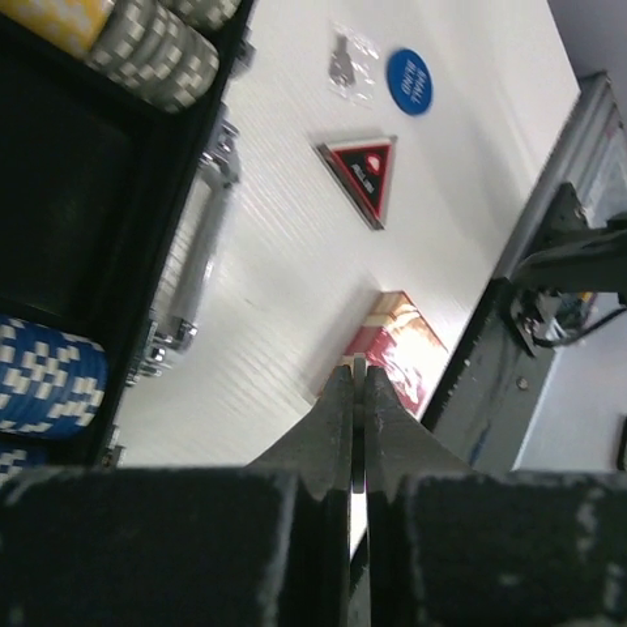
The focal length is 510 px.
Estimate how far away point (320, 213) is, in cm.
32.2
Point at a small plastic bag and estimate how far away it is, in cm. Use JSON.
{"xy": [352, 59], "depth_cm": 34.2}
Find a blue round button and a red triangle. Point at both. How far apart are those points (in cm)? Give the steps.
Blue round button: pixel (409, 79), depth ≈ 37.9 cm
Red triangle: pixel (363, 176), depth ≈ 33.9 cm
Difference in the image plane ≈ 9.1 cm
Depth difference = 37.9 − 33.9 = 4.0 cm
Distance = √(difference in the image plane² + depth difference²) = √(9.1² + 4.0²) = 9.9 cm
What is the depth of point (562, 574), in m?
0.03
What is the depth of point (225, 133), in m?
0.24
